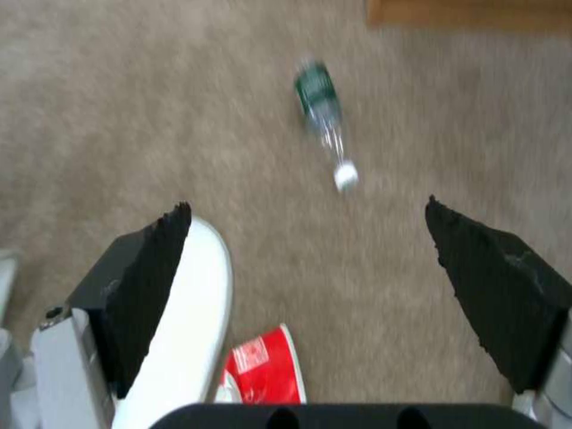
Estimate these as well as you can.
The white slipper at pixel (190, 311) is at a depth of 33.8 cm.
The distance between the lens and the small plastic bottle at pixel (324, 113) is 42.2 cm.
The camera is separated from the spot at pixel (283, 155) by 45.8 cm.
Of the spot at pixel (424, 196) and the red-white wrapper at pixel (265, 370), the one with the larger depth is the spot at pixel (424, 196).
